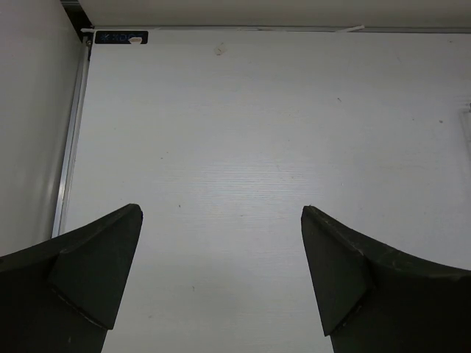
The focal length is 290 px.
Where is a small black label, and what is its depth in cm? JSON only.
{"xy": [104, 37], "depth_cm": 60.4}
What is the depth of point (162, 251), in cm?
48.2
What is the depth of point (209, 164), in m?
0.53
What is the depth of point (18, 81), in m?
0.45
